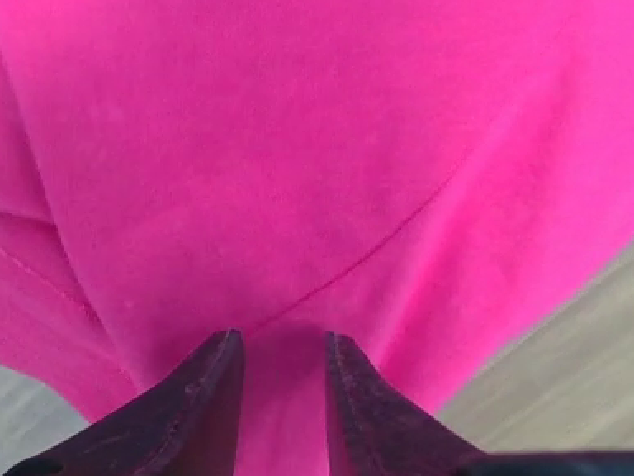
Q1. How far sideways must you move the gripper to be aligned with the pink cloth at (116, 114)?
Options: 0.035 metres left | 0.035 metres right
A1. 0.035 metres left

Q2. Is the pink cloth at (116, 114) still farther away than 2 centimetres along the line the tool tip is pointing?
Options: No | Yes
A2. Yes

